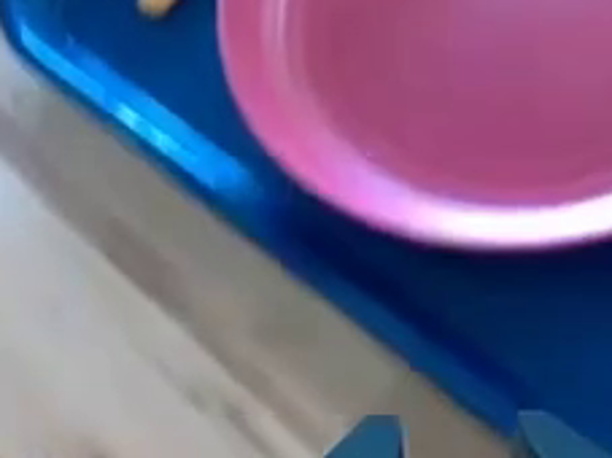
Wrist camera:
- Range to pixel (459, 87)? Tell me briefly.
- Maybe 14.1 inches.
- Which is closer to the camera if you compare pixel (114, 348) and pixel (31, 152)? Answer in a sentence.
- The nearer one is pixel (114, 348).
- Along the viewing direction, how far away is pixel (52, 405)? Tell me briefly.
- 14.5 inches, roughly.
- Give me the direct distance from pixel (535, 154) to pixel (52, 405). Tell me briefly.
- Approximately 8.7 inches.
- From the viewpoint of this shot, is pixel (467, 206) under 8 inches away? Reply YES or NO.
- NO
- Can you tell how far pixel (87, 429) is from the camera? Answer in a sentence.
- I'd say 14.1 inches.
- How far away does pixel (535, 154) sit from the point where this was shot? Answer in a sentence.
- The depth is 13.1 inches.
